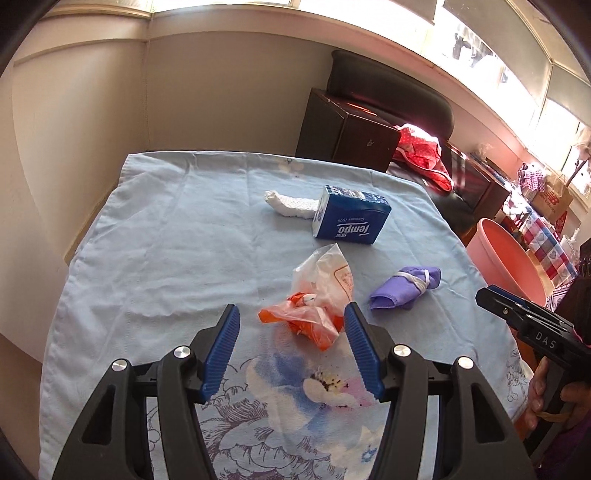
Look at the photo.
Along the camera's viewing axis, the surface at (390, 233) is 28.5 cm out.
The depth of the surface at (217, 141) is 120.2 cm.
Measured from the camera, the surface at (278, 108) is 108.7 cm away.
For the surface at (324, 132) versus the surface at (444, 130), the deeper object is the surface at (444, 130).
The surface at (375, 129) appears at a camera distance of 54.5 cm.
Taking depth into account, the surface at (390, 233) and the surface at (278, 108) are 112.8 cm apart.
